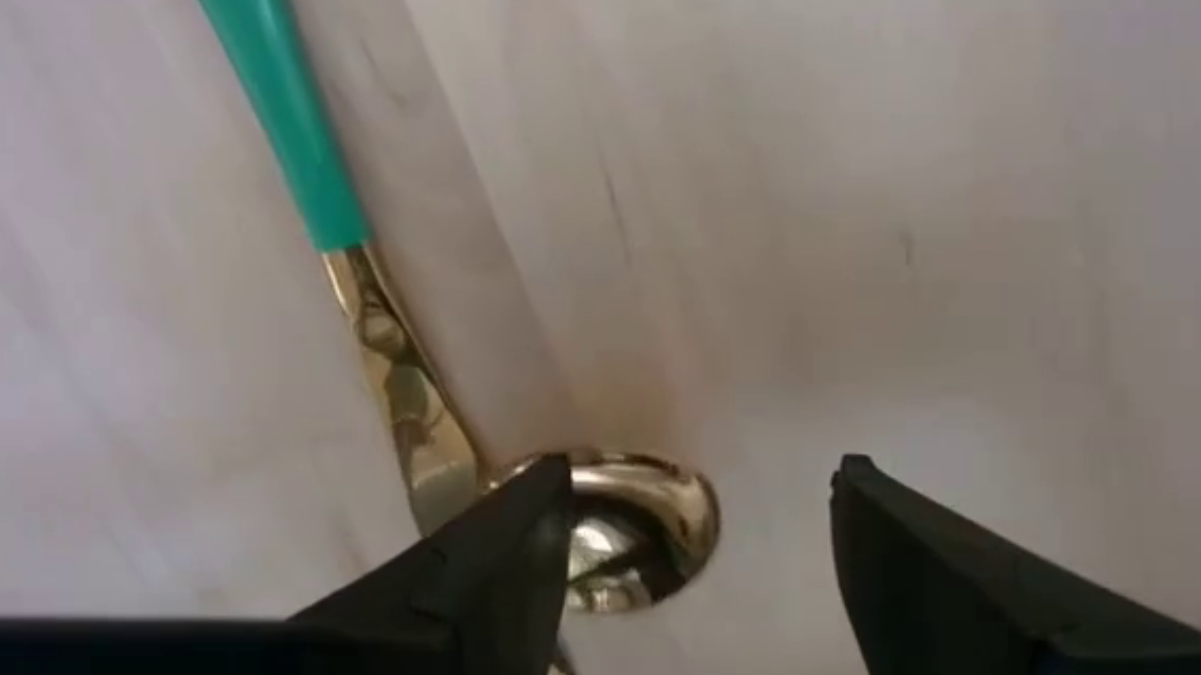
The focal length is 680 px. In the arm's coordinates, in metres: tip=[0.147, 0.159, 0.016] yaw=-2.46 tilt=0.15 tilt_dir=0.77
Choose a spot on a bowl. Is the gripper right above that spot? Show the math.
Bowl: pixel (590, 533)
Going straight down, the gripper lands at: (712, 410)
Offset right in the picture: about -0.020 m
Offset up in the picture: about -0.018 m
Picture right, in the arm's axes = (cos(yaw), sin(yaw)) = (cos(-2.46), sin(-2.46)) = (-0.777, -0.630)
Picture up, in the arm's axes = (-sin(yaw), cos(yaw)) = (0.630, -0.777)
Move = offset right * picture right + offset up * picture up = -0.020 * (-0.777, -0.630) + (-0.018) * (0.630, -0.777) = (0.004, 0.027) m
Goal = tip + move = (0.147, 0.159) + (0.004, 0.027) = (0.151, 0.186) m
Length of the move = sqrt(0.004^2 + 0.027^2) = 0.027 m
Lined up (within 0.02 m)? 0.027 >= 0.02, so no
